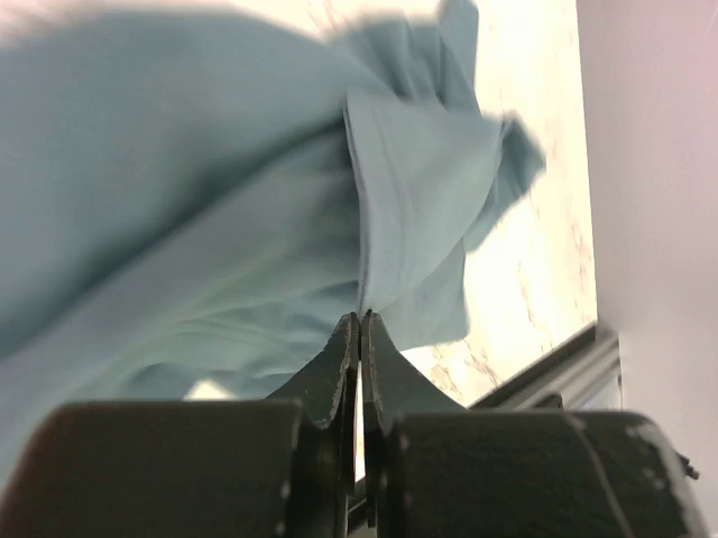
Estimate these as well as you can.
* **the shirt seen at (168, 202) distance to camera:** 21.5 centimeters
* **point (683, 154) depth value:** 56.3 centimeters
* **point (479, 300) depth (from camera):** 43.2 centimeters
